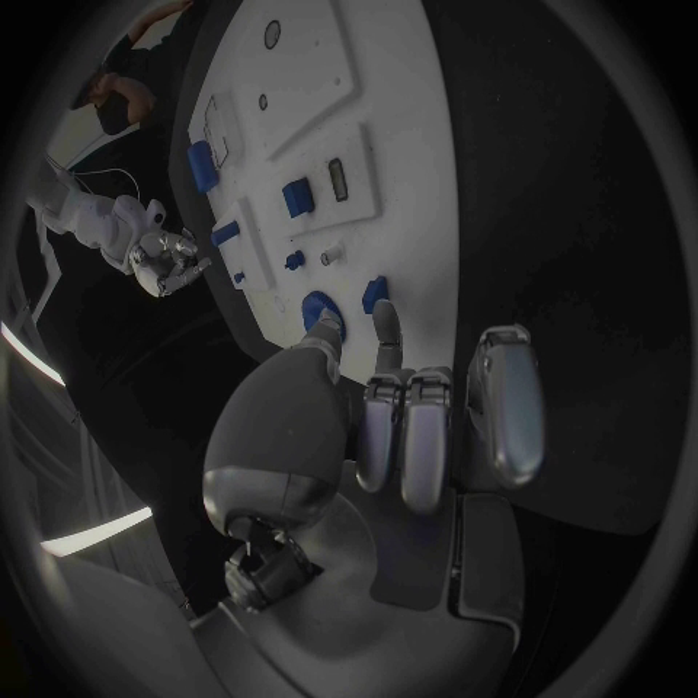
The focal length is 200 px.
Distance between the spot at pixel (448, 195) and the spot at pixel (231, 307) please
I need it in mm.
579
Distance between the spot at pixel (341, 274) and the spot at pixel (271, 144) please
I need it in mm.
120
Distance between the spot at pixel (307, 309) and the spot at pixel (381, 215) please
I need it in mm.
124
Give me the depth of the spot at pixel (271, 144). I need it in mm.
131
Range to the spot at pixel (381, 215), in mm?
127
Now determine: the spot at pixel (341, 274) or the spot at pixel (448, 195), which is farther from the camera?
spot at pixel (341, 274)
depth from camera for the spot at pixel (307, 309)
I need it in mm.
220
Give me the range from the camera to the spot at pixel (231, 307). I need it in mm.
507
